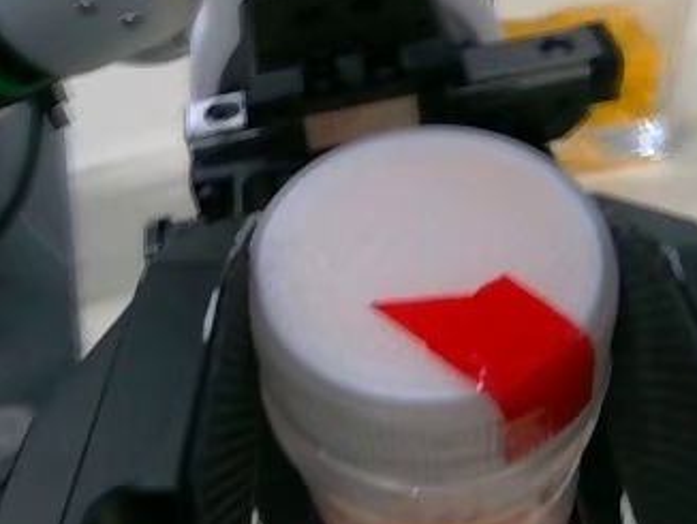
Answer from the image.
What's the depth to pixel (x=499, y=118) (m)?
approximately 0.137 metres
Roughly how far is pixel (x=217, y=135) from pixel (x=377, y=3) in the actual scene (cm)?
approximately 3.7 centimetres
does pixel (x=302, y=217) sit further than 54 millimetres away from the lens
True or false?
true
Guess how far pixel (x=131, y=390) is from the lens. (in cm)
approximately 6.4 centimetres
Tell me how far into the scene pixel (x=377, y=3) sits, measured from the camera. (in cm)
approximately 13.9 centimetres
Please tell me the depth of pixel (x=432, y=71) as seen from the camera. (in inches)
approximately 5.2 inches
